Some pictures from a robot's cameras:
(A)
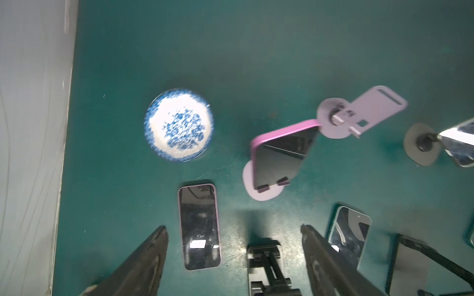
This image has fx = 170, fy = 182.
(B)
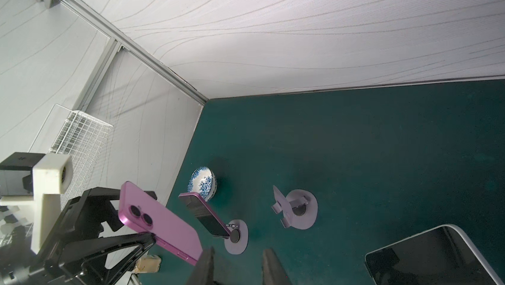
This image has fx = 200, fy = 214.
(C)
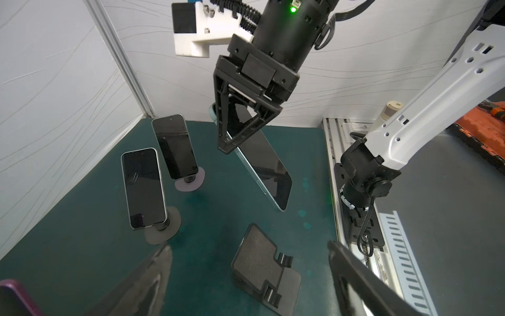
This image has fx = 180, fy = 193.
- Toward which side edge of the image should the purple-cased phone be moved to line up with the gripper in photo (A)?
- right
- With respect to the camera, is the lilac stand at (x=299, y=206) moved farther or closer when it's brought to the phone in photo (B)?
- closer
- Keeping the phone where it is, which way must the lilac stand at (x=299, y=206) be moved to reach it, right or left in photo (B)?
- right
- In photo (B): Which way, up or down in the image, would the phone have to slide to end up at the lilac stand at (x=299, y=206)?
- up
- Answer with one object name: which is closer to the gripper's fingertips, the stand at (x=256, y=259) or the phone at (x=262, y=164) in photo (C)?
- the phone
